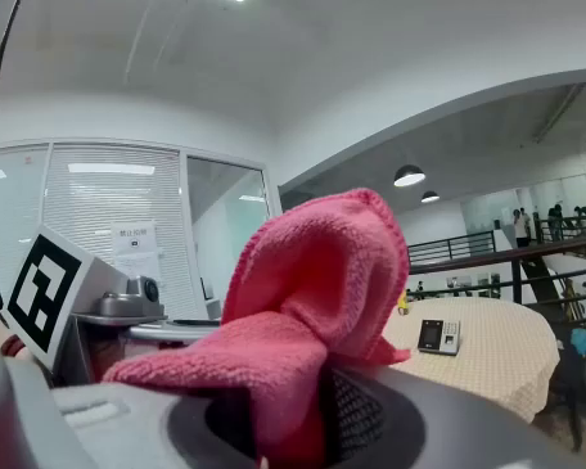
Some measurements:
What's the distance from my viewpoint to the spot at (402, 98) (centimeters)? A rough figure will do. 158 centimeters
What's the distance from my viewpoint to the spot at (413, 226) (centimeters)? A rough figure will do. 748 centimeters
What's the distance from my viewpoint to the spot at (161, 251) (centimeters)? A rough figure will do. 156 centimeters
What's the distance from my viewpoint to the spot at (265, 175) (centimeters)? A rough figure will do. 264 centimeters
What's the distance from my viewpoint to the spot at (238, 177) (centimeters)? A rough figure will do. 242 centimeters
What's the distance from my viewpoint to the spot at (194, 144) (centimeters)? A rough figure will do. 202 centimeters
